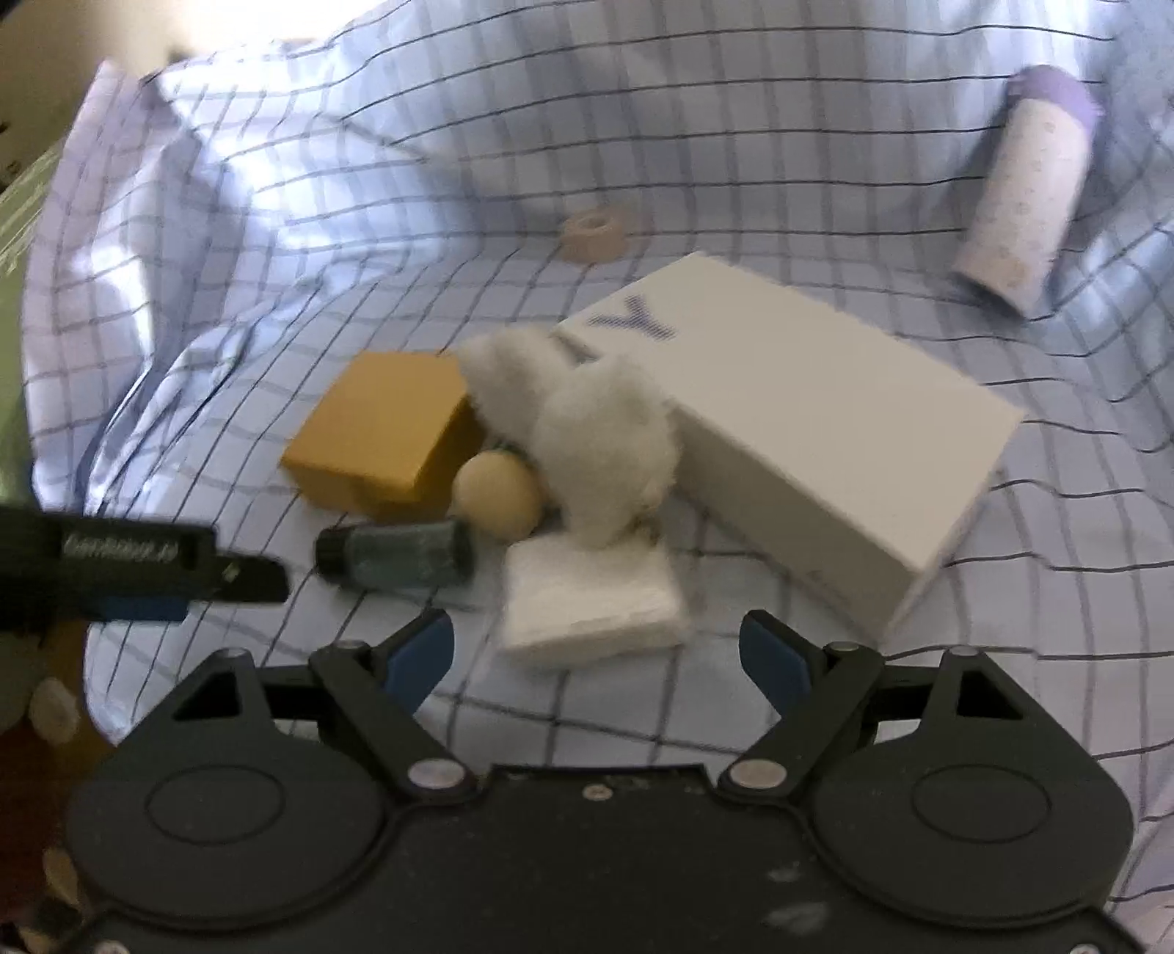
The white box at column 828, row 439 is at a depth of 6.6 in.
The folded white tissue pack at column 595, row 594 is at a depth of 6.8 in.
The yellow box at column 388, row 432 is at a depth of 9.4 in.
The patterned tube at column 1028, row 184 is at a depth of 8.6 in.
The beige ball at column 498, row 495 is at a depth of 8.3 in.
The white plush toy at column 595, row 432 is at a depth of 6.3 in.
